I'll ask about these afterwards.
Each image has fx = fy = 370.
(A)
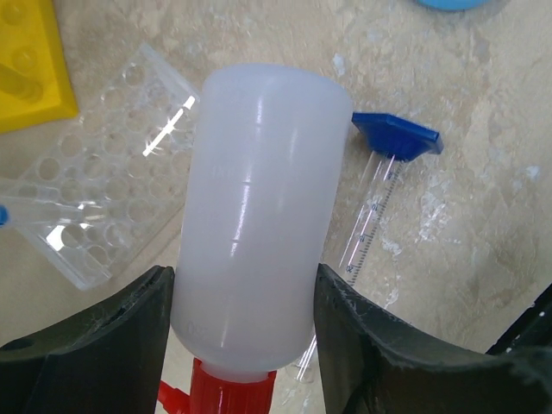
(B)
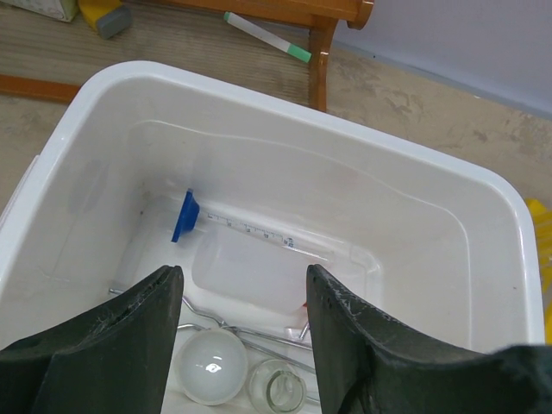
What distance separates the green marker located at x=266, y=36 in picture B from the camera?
The depth is 47.2 centimeters.
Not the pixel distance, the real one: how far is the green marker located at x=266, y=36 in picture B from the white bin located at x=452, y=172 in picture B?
Looks like 30.8 centimeters.
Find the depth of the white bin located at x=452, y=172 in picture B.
27.6 centimeters from the camera.
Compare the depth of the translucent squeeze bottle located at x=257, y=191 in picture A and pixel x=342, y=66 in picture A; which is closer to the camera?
The nearer one is the translucent squeeze bottle located at x=257, y=191 in picture A.
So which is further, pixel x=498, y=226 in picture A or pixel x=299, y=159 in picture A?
It's pixel x=498, y=226 in picture A.
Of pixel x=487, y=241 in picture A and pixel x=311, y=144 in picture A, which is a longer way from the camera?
Pixel x=487, y=241 in picture A is further.
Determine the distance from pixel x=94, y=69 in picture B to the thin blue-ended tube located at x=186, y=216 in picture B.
My estimate is 22.7 centimeters.
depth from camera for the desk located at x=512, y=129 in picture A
25.6 centimeters or so.
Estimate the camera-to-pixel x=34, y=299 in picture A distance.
It's about 24.3 centimeters away.
